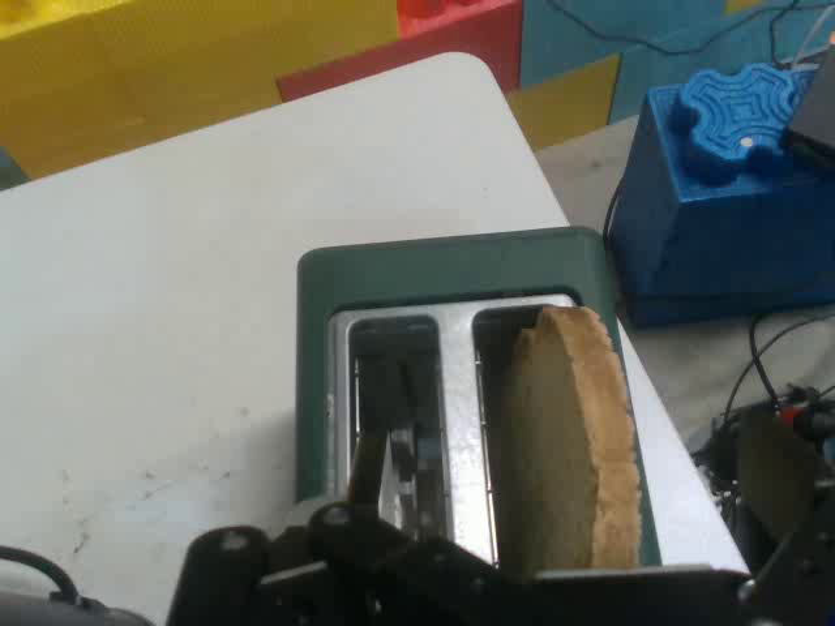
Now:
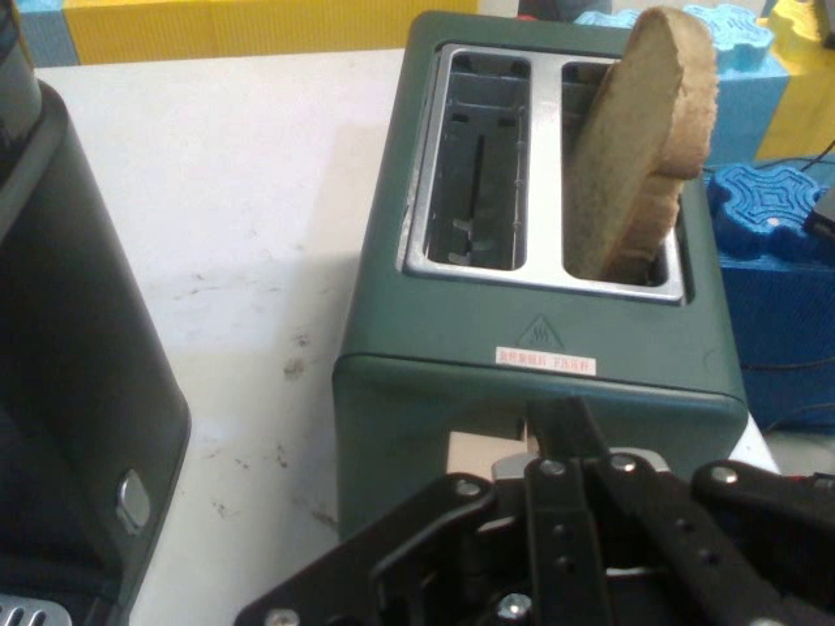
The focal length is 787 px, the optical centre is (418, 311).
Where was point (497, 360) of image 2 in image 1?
out of view
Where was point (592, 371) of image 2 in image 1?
out of view
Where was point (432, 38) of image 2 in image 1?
[324, 299]
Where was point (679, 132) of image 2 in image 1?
[602, 563]
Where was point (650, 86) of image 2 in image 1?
[566, 438]
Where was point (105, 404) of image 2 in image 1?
out of view
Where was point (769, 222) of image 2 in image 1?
[742, 143]
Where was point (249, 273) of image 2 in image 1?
[196, 459]
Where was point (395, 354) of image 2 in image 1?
out of view
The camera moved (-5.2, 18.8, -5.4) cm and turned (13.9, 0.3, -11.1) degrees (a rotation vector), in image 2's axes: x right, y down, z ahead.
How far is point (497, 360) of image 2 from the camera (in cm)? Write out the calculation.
Same point in image 1: out of view, so can't triangulate
Depth by eye ~ 23.8 cm
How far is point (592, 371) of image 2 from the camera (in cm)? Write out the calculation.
Same point in image 1: out of view, so can't triangulate
Depth by eye ~ 23.7 cm
